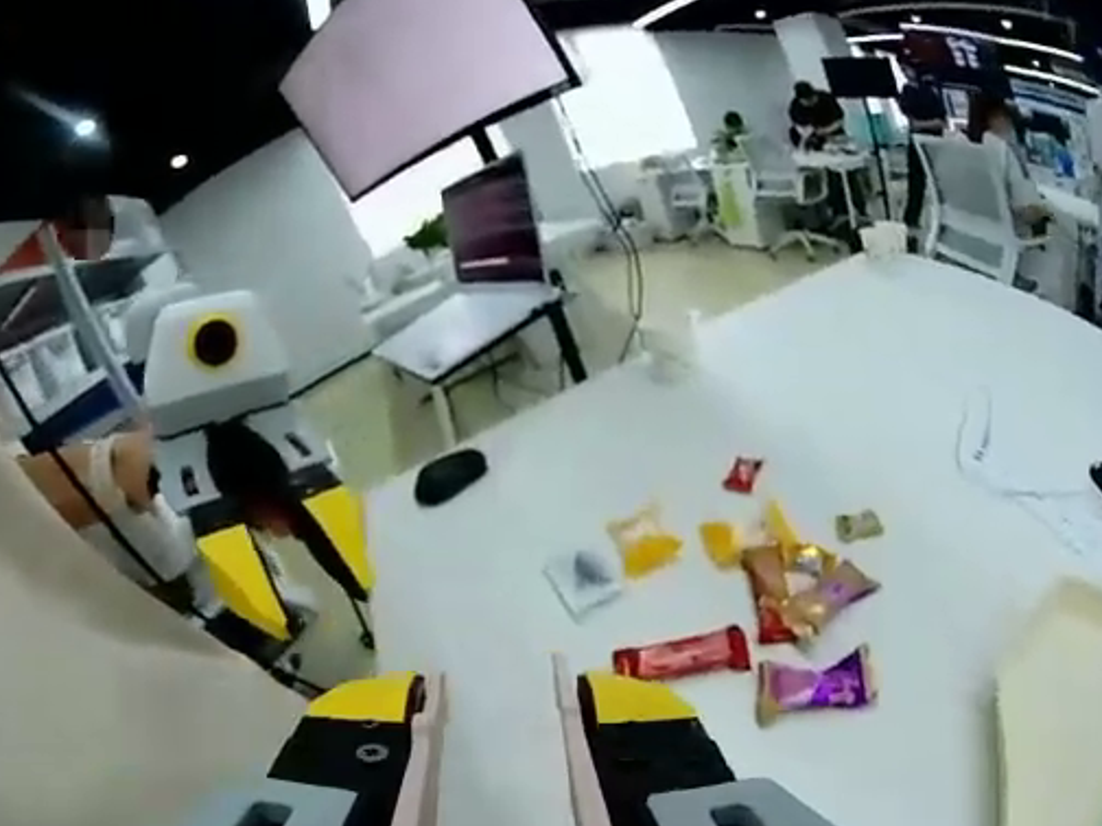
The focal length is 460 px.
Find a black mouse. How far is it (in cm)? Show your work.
Pixel: (442, 477)
Opposite edges: (413, 493), (484, 458)
Apparent size = sqrt((484 - 413)**2 + (493 - 458)**2) = 79 px
True size ~ 9.8 cm
Distance = focal length * true size / apparent size = 460 * 9.8 / 79 = 57.1 cm
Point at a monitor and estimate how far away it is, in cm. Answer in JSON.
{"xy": [490, 223], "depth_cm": 76.3}
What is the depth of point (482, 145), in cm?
69.7
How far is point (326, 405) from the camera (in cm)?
376.8
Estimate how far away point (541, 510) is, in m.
0.483
